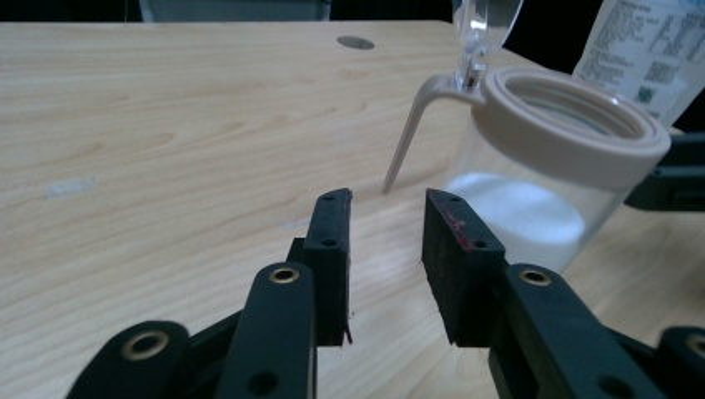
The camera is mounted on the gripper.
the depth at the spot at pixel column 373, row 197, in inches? approximately 9.2 inches
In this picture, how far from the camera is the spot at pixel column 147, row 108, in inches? approximately 10.6 inches
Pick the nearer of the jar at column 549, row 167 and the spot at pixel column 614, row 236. the jar at column 549, row 167
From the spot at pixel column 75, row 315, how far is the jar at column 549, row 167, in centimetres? approximately 19.9 centimetres
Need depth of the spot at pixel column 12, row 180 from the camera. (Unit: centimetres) approximately 19.4 centimetres
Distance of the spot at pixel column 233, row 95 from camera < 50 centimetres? yes
